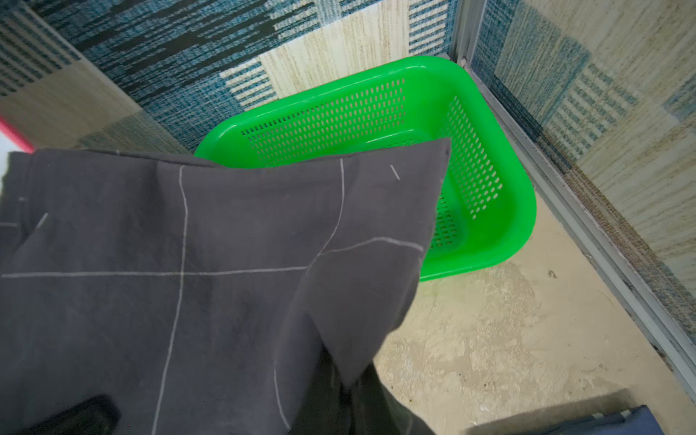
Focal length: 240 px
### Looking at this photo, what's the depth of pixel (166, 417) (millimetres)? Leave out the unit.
109

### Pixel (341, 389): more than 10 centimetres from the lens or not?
No

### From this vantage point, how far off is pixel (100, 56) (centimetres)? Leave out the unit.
33.7

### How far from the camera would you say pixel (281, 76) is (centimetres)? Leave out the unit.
42.5

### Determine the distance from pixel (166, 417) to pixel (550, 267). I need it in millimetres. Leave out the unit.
374

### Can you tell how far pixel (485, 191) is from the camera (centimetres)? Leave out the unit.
27.9

